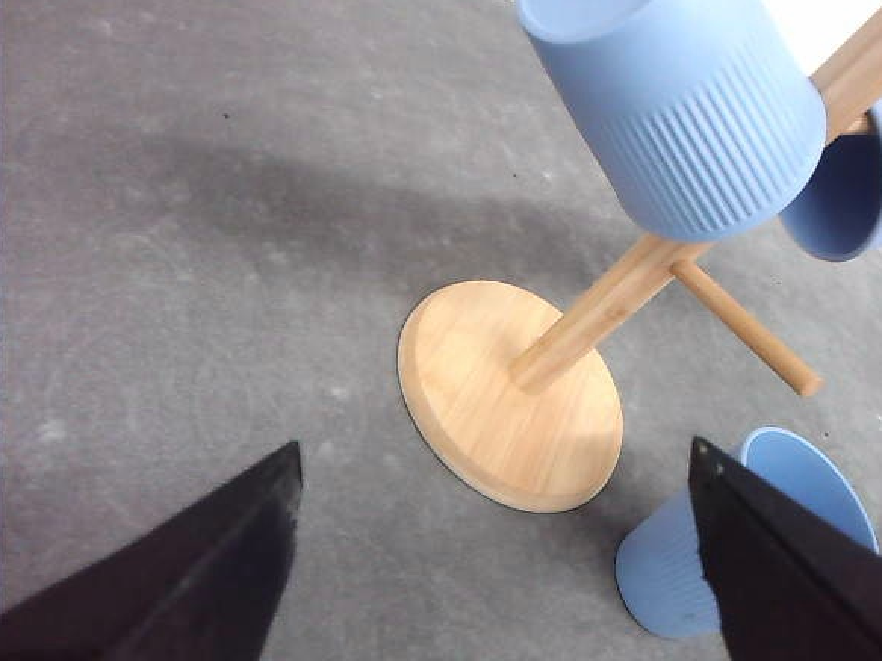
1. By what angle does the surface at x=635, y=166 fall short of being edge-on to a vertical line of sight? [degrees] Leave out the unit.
35
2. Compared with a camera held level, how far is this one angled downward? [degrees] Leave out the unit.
45
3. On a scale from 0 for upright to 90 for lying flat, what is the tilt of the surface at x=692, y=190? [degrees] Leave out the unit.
19
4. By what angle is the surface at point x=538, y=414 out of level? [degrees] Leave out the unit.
2
